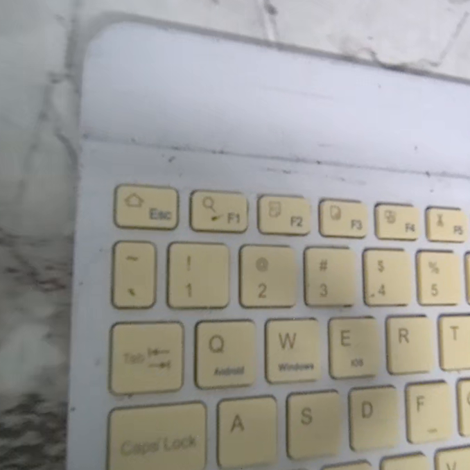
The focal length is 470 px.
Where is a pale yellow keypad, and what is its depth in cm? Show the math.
Pixel: (144, 205)
Opposite edges: (114, 205), (177, 208)
Size in pixels = √((177 − 114)² + (208 − 205)²) = 63 px
Actual size ≈ 1.3 cm
Distance from the camera = focal length × actual size / size in pixels = 470 × 1.3 / 63 = 9.7 cm
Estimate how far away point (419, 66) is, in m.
0.14
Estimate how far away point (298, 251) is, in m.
0.11
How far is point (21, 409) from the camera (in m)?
0.09
